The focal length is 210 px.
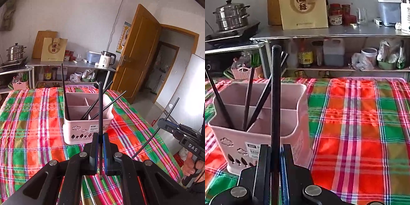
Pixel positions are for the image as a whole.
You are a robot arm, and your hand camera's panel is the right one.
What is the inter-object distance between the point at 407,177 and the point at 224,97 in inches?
13.67

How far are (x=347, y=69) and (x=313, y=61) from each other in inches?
10.84

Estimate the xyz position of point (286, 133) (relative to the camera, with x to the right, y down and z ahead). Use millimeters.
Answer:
(-32, 48, 314)

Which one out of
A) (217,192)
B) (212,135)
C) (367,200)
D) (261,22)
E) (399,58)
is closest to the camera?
(367,200)

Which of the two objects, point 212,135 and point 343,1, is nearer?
point 212,135

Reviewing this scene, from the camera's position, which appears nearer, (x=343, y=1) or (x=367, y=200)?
(x=367, y=200)

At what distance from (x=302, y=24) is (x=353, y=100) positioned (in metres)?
0.95

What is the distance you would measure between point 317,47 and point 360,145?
1.25 metres

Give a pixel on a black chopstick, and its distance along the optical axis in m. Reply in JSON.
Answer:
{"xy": [275, 109], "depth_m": 0.107}

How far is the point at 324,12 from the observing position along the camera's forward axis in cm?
125.8

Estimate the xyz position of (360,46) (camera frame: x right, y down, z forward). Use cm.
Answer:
(42.9, -43.5, 154.3)

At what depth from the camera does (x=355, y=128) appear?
0.44 metres

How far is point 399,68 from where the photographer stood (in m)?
1.44

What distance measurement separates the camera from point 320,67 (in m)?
1.58

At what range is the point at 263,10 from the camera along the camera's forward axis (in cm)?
155.6

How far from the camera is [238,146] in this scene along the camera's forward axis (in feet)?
0.99

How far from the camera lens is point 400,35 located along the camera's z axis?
1042 millimetres

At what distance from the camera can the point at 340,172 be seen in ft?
1.09
